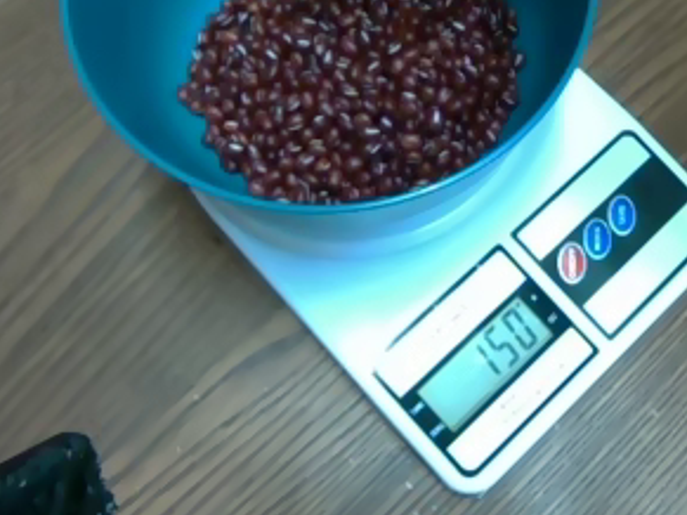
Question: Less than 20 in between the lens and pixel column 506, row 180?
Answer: Yes.

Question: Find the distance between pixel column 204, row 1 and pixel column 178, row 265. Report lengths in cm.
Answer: That's roughly 10.6 cm.

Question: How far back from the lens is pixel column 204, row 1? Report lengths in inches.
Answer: Around 11.9 in.

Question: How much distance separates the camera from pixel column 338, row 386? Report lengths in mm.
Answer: I'd say 306 mm.

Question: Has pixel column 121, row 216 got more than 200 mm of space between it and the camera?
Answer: Yes.

